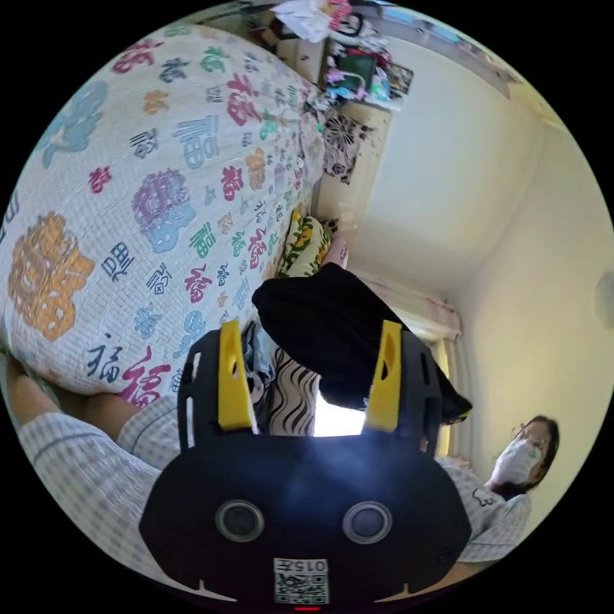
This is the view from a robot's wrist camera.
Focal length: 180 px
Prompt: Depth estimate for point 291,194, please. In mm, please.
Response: 1002 mm

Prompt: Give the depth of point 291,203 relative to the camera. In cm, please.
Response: 106.3 cm

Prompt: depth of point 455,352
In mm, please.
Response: 1837 mm

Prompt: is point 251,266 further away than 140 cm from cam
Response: No

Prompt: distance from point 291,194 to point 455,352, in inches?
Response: 98.8 in

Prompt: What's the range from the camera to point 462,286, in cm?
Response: 206.1 cm

